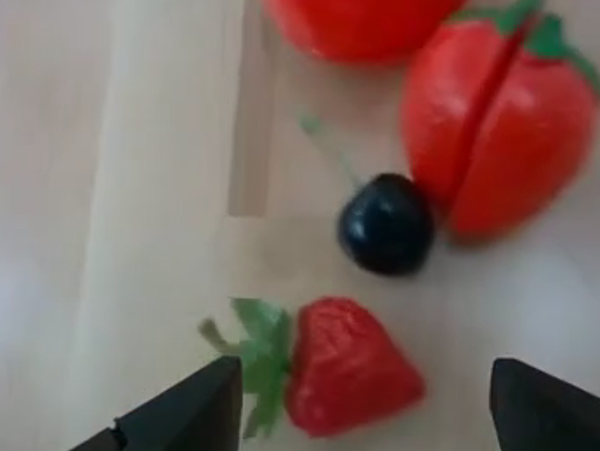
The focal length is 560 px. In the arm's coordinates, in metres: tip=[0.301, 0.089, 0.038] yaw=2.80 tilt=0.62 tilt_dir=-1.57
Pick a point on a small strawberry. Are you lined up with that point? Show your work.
Small strawberry: at (339, 368)
Going straight down, the gripper lands at: (379, 385)
Gap right in the image ≈ -0.008 m
Gap up in the image ≈ 0.004 m
Image right, in the arm's axes = (cos(yaw), sin(yaw)) = (cos(2.80), sin(2.80)) = (-0.942, 0.335)
Image up, in the arm's axes = (-sin(yaw), cos(yaw)) = (-0.335, -0.942)
Move = gap right × image right + gap up × image up = -0.008 × (-0.942, 0.335) + 0.004 × (-0.335, -0.942) = (0.006, -0.006) m
Target = tip + move = (0.301, 0.089) + (0.006, -0.006) = (0.307, 0.083) m
Length of the move = √(0.006² + (-0.006)²) = 0.008 m
Lined up (within 0.02 m)? 0.008 < 0.02, so yes
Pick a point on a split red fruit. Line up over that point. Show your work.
Split red fruit: at (500, 120)
Going straight down, the gripper lands at: (379, 385)
Gap right in the image ≈ 0.028 m
Gap up in the image ≈ 0.050 m
Image right, in the arm's axes = (cos(yaw), sin(yaw)) = (cos(2.80), sin(2.80)) = (-0.942, 0.335)
Image up, in the arm's axes = (-sin(yaw), cos(yaw)) = (-0.335, -0.942)
Move = gap right × image right + gap up × image up = 0.028 × (-0.942, 0.335) + 0.050 × (-0.335, -0.942) = (-0.043, -0.038) m
Target = tip + move = (0.301, 0.089) + (-0.043, -0.038) = (0.258, 0.051) m
Length of the move = √((-0.043)² + (-0.038)²) = 0.057 m
Lined up before moving (within 0.02 m)? 0.057 ≥ 0.02, so no
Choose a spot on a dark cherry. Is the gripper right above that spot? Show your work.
Dark cherry: at (385, 226)
Going straight down, the gripper lands at: (379, 385)
Gap right in the image ≈ 0.003 m
Gap up in the image ≈ 0.036 m
Image right, in the arm's axes = (cos(yaw), sin(yaw)) = (cos(2.80), sin(2.80)) = (-0.942, 0.335)
Image up, in the arm's axes = (-sin(yaw), cos(yaw)) = (-0.335, -0.942)
Move = gap right × image right + gap up × image up = 0.003 × (-0.942, 0.335) + 0.036 × (-0.335, -0.942) = (-0.015, -0.033) m
Target = tip + move = (0.301, 0.089) + (-0.015, -0.033) = (0.286, 0.056) m
Length of the move = √((-0.015)² + (-0.033)²) = 0.036 m
Lined up (within 0.02 m)? 0.036 ≥ 0.02, so no
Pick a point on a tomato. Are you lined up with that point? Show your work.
Tomato: at (363, 0)
Going straight down, the gripper lands at: (379, 385)
Gap right in the image ≈ 0.001 m
Gap up in the image ≈ 0.083 m
Image right, in the arm's axes = (cos(yaw), sin(yaw)) = (cos(2.80), sin(2.80)) = (-0.942, 0.335)
Image up, in the arm's axes = (-sin(yaw), cos(yaw)) = (-0.335, -0.942)
Move = gap right × image right + gap up × image up = 0.001 × (-0.942, 0.335) + 0.083 × (-0.335, -0.942) = (-0.029, -0.078) m
Target = tip + move = (0.301, 0.089) + (-0.029, -0.078) = (0.272, 0.011) m
Length of the move = √((-0.029)² + (-0.078)²) = 0.083 m
Lined up (within 0.02 m)? 0.083 ≥ 0.02, so no
